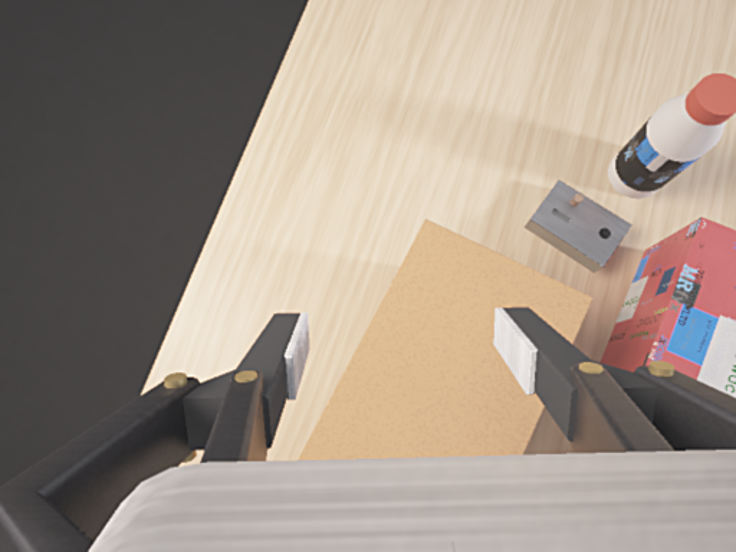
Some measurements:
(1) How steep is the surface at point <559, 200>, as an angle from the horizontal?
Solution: 0 deg
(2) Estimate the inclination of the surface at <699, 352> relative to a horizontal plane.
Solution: 0 deg
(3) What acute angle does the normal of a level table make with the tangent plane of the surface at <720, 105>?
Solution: 90 deg
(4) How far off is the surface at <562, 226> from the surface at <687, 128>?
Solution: 10.7 cm
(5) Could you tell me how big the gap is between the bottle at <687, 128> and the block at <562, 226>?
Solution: 3.0 cm
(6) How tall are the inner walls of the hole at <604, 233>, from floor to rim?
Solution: 1.3 cm
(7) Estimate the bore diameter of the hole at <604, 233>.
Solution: 1.0 cm
